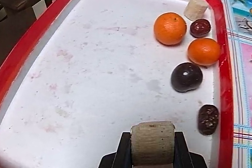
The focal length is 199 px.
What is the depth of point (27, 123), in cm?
15.1
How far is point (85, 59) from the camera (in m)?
0.198
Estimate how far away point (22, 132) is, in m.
0.146
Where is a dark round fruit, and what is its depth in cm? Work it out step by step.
Location: (186, 76)
Edges: (170, 77), (202, 77)
Apparent size = 202 - 170 = 32 px
Real size ≈ 3.0 cm
Depth = focal length × real size / apparent size = 199 × 3.0 / 32 = 18.7 cm
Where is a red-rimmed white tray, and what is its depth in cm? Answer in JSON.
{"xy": [7, 68], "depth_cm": 15.2}
